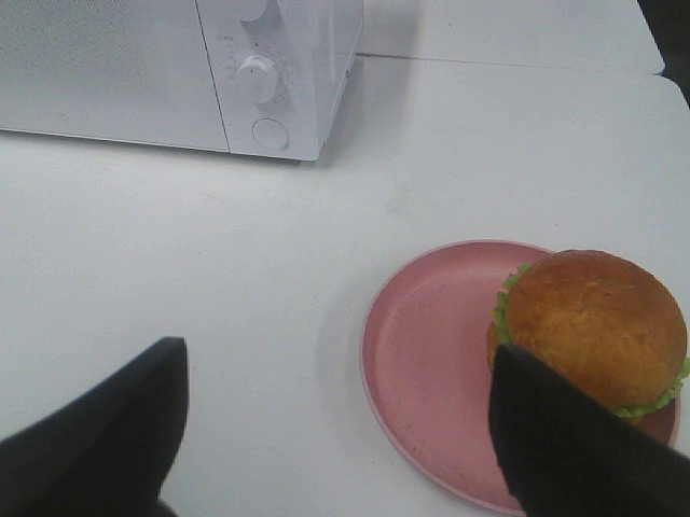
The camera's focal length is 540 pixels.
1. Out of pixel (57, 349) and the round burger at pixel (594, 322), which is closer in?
round burger at pixel (594, 322)
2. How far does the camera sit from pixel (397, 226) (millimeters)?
491
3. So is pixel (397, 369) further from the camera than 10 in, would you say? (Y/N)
Y
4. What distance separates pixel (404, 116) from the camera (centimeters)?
60.5
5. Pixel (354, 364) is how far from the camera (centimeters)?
39.8
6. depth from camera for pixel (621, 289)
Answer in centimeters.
31.0
